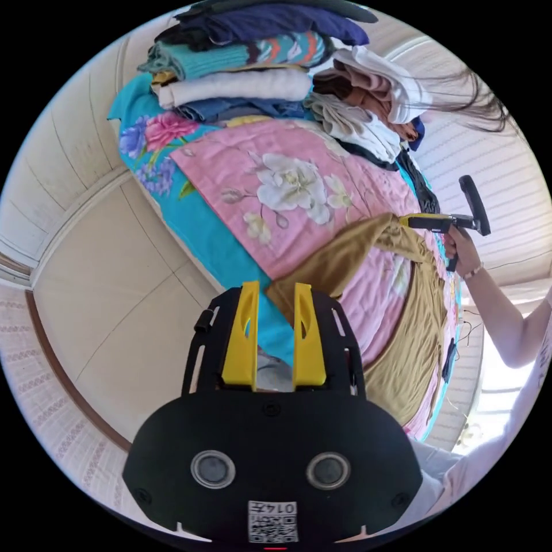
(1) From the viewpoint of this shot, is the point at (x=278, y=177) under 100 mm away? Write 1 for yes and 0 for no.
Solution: 0
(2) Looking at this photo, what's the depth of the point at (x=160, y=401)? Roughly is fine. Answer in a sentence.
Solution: I'd estimate 497 mm.
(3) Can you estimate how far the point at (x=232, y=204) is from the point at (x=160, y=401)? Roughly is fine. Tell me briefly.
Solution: Around 863 mm, point to point.
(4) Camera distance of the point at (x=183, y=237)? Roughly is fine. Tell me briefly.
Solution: Approximately 215 mm.
